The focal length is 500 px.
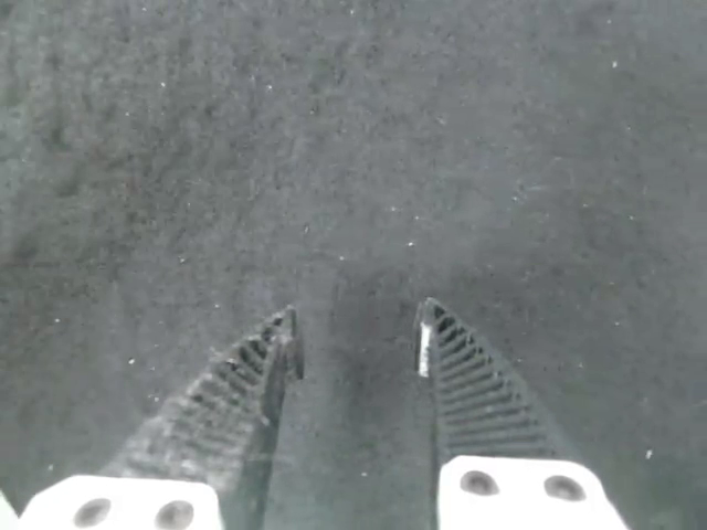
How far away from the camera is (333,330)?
0.482 ft

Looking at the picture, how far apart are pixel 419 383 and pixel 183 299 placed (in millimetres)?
73

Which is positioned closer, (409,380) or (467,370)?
(467,370)

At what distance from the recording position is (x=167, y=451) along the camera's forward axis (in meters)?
0.083

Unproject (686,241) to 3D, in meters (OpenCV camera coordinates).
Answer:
(0.100, -0.005, 0.149)

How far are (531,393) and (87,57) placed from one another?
152 mm

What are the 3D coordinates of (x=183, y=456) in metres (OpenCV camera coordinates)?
(-0.027, 0.033, 0.083)

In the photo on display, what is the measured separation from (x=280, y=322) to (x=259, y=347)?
0.035 ft

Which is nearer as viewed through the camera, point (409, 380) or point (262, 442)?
point (262, 442)

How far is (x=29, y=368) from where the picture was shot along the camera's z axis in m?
0.146

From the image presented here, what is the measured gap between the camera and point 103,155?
0.149 m

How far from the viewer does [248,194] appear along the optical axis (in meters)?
0.149

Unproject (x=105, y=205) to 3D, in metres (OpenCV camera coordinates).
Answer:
(-0.071, -0.015, 0.148)

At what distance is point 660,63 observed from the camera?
0.152 meters

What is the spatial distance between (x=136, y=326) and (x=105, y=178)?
45 millimetres

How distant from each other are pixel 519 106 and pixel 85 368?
149mm

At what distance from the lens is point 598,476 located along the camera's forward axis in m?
0.145

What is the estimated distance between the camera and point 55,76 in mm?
150

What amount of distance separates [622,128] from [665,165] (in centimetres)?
1.7

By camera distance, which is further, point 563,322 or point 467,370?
point 563,322

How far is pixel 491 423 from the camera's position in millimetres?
91
